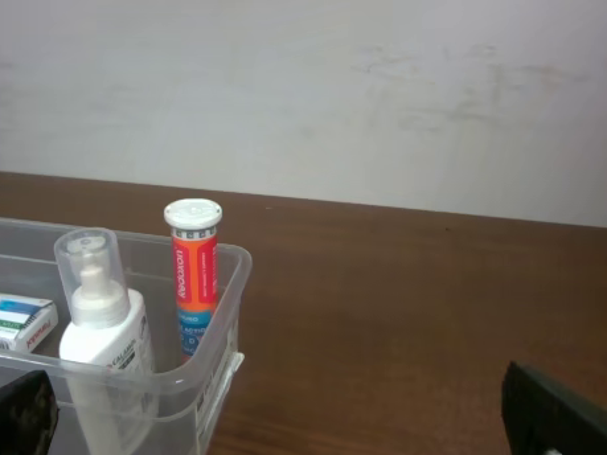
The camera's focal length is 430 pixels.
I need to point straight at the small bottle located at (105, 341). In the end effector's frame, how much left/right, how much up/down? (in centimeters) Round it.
left: 8 centimetres; down: 7 centimetres

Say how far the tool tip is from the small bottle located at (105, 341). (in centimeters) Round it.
15 centimetres

